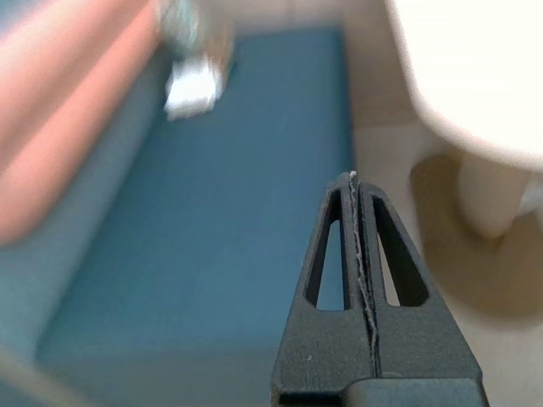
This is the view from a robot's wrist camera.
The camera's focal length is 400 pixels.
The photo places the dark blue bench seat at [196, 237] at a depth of 73.3 centimetres.
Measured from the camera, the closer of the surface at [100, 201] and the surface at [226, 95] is the surface at [100, 201].
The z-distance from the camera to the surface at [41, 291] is 65.6 centimetres.
